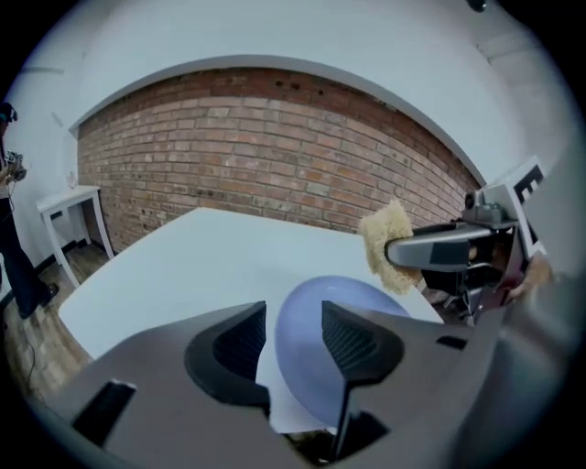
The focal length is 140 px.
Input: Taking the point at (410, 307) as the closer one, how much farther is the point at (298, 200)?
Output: 16.3 in
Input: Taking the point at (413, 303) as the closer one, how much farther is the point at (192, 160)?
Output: 12.1 in
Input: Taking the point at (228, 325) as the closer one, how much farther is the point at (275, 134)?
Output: 19.0 in
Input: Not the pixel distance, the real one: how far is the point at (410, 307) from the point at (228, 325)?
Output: 16.1 in
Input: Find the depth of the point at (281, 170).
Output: 24.4 in
